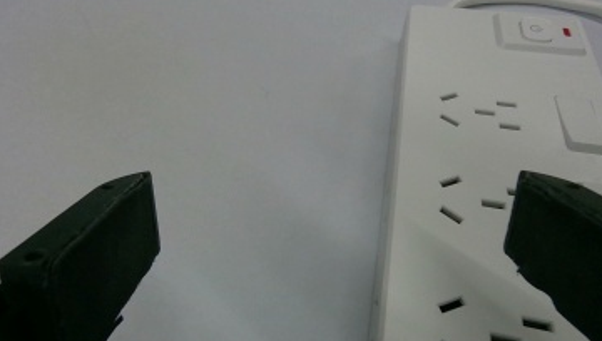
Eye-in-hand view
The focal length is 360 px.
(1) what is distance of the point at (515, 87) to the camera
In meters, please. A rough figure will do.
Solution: 0.16
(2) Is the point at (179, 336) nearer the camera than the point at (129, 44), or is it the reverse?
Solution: point at (179, 336)
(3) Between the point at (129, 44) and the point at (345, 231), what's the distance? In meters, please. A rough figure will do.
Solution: 0.18
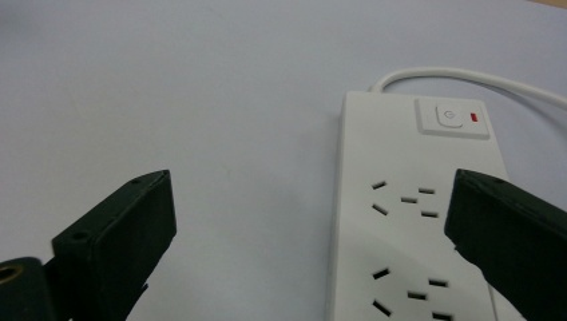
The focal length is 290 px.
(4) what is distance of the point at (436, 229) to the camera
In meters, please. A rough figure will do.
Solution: 0.13
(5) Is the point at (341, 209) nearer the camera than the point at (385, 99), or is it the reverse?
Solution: point at (341, 209)
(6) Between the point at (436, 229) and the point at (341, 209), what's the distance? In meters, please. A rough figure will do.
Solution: 0.04
